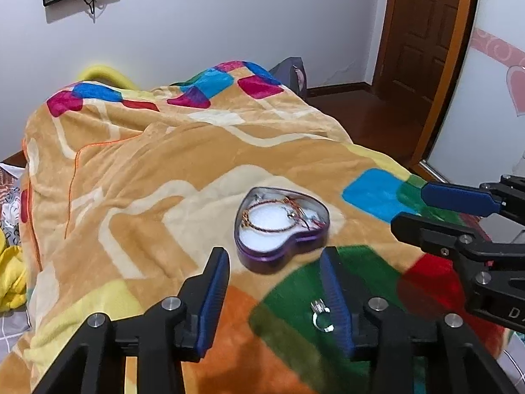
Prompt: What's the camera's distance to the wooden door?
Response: ~1.379 m

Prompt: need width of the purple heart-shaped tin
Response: ~0.097 m

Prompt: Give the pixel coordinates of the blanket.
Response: (156,178)

